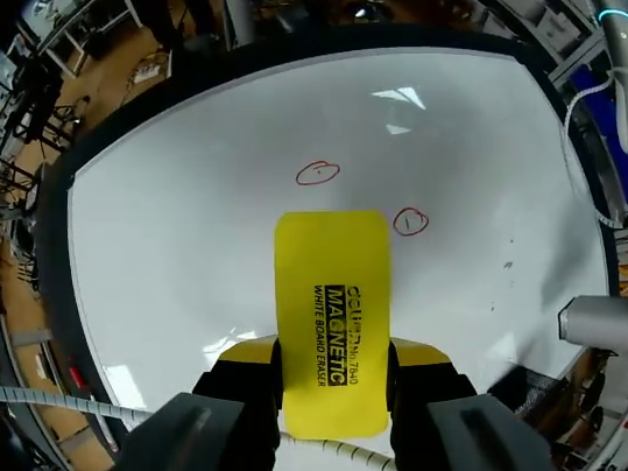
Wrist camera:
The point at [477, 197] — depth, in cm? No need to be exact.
Roughly 23 cm.
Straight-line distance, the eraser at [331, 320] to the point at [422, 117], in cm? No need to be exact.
Just about 26 cm.
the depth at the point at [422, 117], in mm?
248 mm or so.
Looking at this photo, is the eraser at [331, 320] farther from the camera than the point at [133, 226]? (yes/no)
no
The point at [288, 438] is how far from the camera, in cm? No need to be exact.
It's 20 cm away.
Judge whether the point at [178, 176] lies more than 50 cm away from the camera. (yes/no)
no
